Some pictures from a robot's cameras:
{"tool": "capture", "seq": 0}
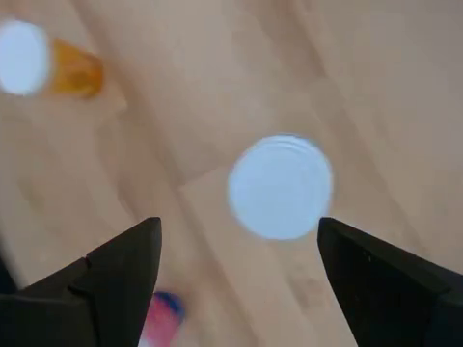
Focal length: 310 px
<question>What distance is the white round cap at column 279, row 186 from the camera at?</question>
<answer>13.4 cm</answer>
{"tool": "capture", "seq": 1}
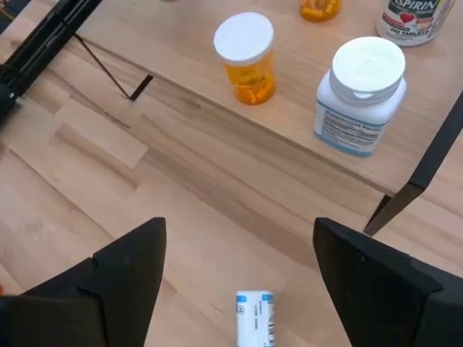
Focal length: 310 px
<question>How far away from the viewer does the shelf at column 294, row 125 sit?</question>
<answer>27.2 cm</answer>
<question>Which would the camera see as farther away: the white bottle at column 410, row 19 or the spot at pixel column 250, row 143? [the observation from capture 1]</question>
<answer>The spot at pixel column 250, row 143</answer>
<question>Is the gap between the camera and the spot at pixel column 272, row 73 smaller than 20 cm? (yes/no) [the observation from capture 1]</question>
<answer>No</answer>
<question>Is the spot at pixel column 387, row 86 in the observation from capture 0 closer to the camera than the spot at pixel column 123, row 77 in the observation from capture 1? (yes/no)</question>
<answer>Yes</answer>
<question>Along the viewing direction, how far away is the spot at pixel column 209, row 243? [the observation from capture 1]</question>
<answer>40.1 cm</answer>
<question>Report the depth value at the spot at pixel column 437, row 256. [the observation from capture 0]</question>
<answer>21.4 cm</answer>
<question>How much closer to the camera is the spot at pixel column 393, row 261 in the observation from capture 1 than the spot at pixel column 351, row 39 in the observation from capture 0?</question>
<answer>13.4 cm</answer>
